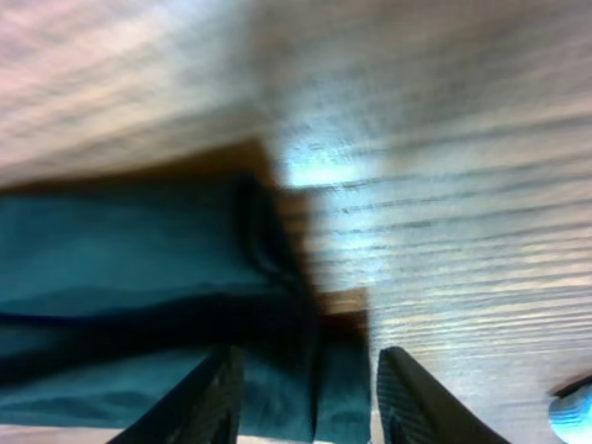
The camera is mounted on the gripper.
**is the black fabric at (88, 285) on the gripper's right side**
No.

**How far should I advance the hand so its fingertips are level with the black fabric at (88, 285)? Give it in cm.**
4.6

